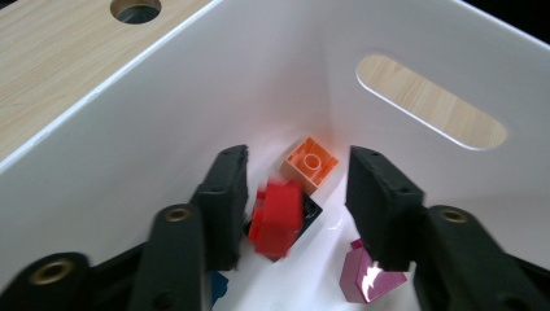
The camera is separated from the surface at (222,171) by 8.8 cm.
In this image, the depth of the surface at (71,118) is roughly 7.1 cm.
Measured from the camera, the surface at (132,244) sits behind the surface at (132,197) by 2.0 cm.
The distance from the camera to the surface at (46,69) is 24.6 cm.
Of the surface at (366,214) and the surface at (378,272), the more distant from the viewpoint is the surface at (378,272).
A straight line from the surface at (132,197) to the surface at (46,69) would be 21.1 cm long.
